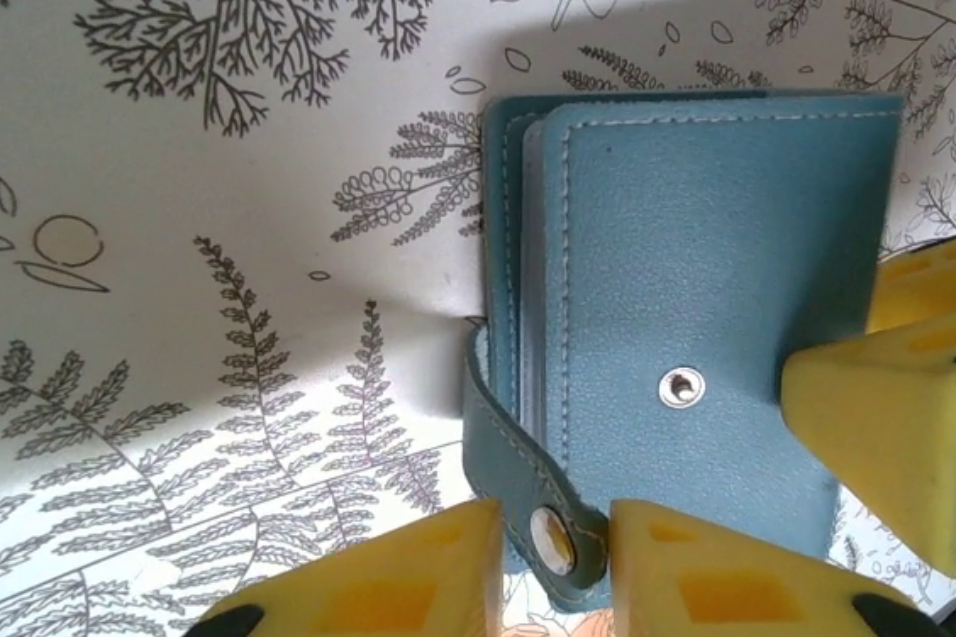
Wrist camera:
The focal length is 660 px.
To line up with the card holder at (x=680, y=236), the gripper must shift right.
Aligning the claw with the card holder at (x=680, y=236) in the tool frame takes 2.2 cm to the right and 3.0 cm up.
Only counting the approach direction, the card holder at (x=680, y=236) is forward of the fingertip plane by 3.8 cm.
